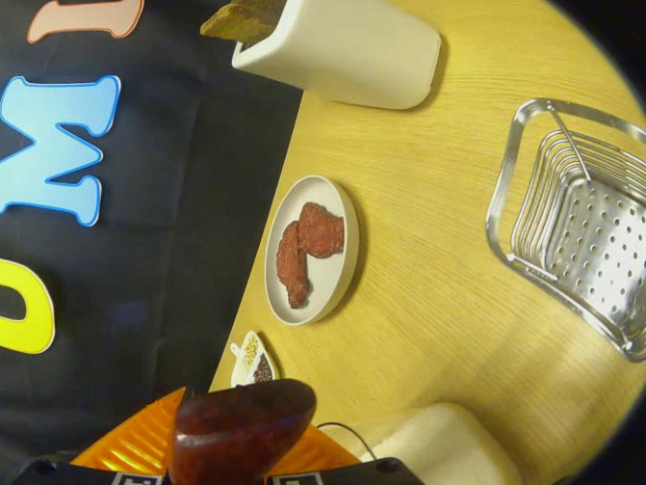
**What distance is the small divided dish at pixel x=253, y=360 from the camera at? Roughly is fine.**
0.49 metres

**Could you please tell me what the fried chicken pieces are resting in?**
A round, pale bowl

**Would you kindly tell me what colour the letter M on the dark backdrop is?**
The letter M is light blue.

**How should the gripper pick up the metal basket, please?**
Grip it firmly by its rim or handle and keep it level as you lift.

